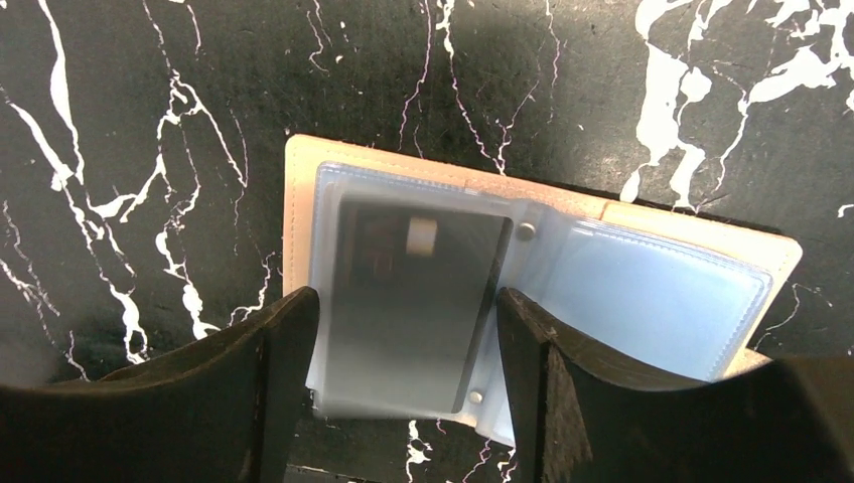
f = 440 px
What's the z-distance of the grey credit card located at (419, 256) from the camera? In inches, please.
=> About 5.9 inches
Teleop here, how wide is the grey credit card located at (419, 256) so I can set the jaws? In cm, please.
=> About 5.6 centimetres
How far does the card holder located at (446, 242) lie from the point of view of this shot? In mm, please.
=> About 146 millimetres
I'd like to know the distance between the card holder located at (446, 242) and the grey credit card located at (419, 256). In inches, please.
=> About 0.4 inches
